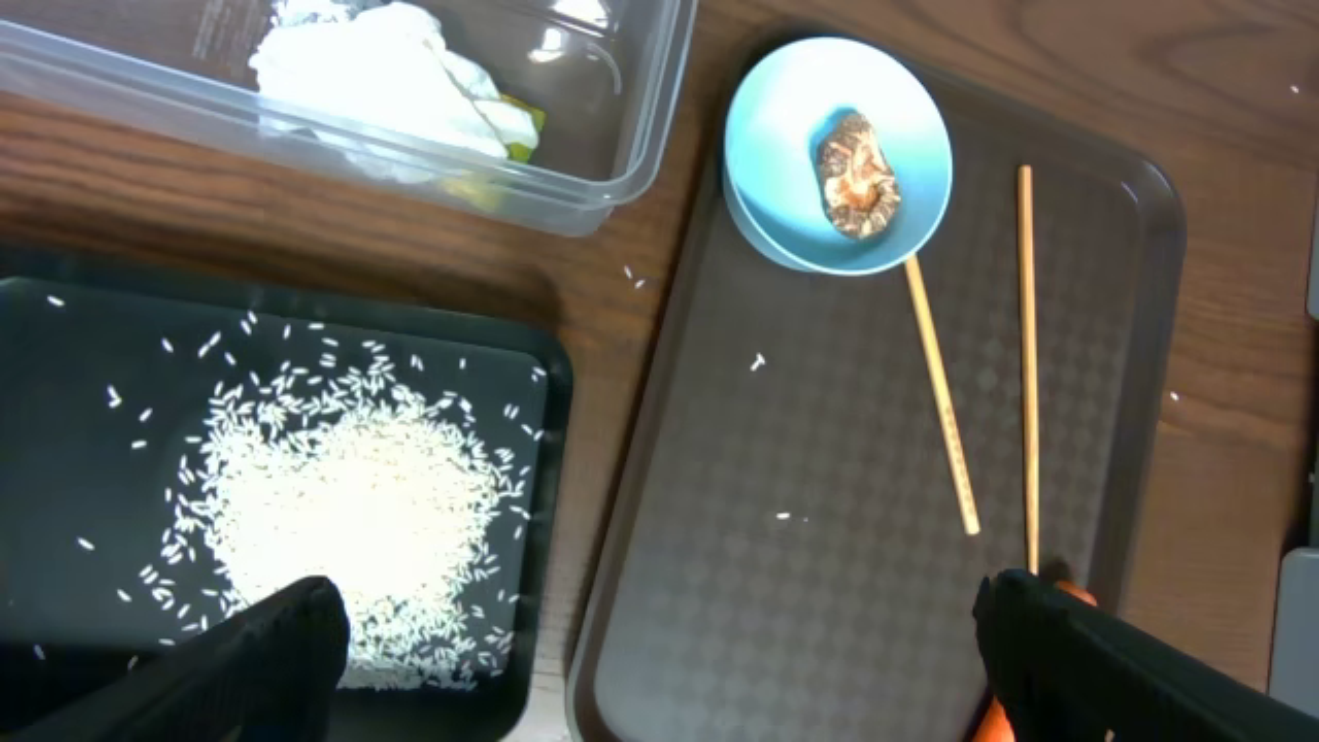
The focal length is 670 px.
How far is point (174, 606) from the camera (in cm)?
29.5
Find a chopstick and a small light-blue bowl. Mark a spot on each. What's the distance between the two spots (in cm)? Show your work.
Chopstick: pixel (932, 357), depth ≈ 38.0 cm
Small light-blue bowl: pixel (827, 79), depth ≈ 36.2 cm
Gap across the image ≈ 16.4 cm
Depth gap = 38.0 - 36.2 = 1.8 cm
Distance = sqrt(gap across the image^2 + depth gap^2) = sqrt(16.4^2 + 1.8^2) = 16.5 cm
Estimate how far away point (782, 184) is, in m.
0.37
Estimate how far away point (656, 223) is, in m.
0.36
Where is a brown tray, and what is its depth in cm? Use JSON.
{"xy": [780, 629], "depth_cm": 35.1}
